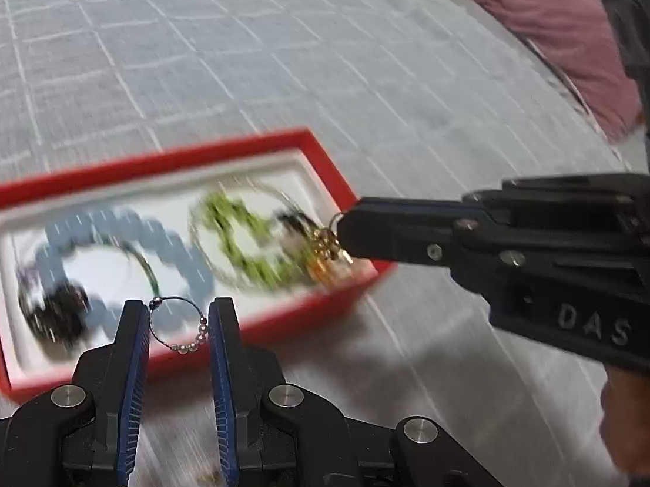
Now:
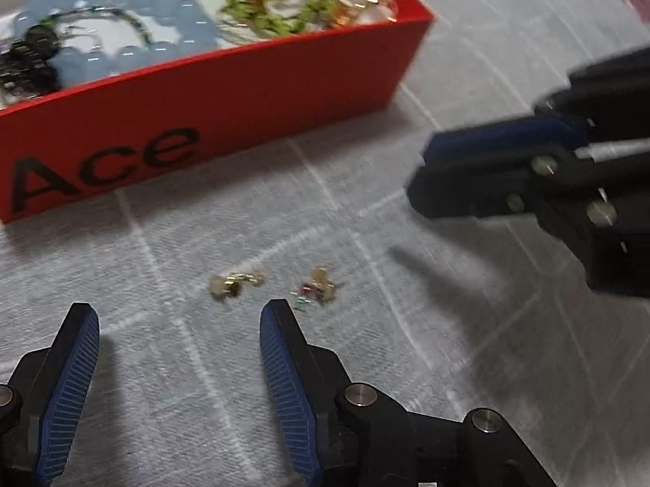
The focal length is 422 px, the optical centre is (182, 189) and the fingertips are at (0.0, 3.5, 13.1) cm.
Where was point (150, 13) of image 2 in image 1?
[157, 254]
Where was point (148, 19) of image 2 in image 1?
[155, 259]
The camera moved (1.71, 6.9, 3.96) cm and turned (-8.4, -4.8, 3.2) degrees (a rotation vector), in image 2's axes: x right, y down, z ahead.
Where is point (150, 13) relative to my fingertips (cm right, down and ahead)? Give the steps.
Same point in image 1: (157, 254)
Lens distortion: small
Without the rotation = (157, 254) rotated by (8.4, 4.8, -3.2) degrees = (194, 192)
Disparity in y = 192 − 13 = 179 px
Pixels from centre = 192 − 189 = 3 px
Depth = (focal length × move down − pixels from centre × move ahead) / disparity = (422 × 6.9 − 3 × 3.96) / 179 = (2911.8 − 11.88) / 179 = 2899.92 / 179 = 16.2 cm
Right of the camera ≈ -1.3 cm
Down from the camera ≈ -7.2 cm
From the fingertips = (right, down, depth) − fingertips = (-1.3, -7.2, 16.2) − (0.0, 3.5, 13.1) = (-1.3, -10.7, 3.1) cm
Is that point where the fingertips would close? no
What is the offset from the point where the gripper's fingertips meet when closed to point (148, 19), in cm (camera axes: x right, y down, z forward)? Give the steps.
Same point in image 1: (155, 259)
Lens distortion: small
Without the rotation = (155, 259) rotated by (8.4, 4.8, -3.2) degrees = (193, 197)
Disparity in y = 197 − 19 = 178 px
Pixels from centre = 197 − 189 = 8 px
Depth = (focal length × move down − pixels from centre × move ahead) / disparity = (422 × 6.9 − 8 × 3.96) / 178 = (2911.8 − 31.68) / 178 = 2880.12 / 178 = 16.2 cm
Right of the camera ≈ -1.4 cm
Down from the camera ≈ -6.9 cm
From the fingertips = (right, down, depth) − fingertips = (-1.4, -6.9, 16.2) − (0.0, 3.5, 13.1) = (-1.4, -10.4, 3.1) cm
Is that point where the fingertips would close? no
